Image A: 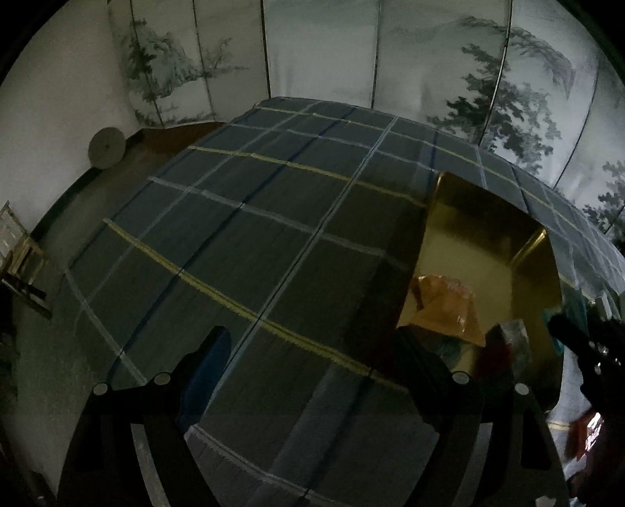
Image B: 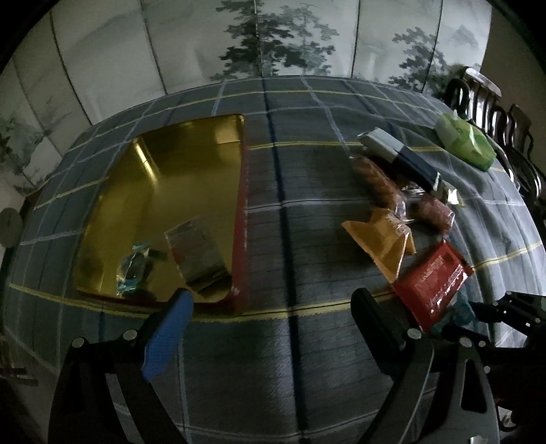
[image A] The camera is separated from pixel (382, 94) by 83 centimeters.
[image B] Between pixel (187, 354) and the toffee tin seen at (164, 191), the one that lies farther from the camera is the toffee tin seen at (164, 191).
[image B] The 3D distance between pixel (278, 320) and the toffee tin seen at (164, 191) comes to 21 centimeters.
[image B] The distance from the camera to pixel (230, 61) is 73 centimeters.
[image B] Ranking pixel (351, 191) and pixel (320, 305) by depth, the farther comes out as pixel (351, 191).
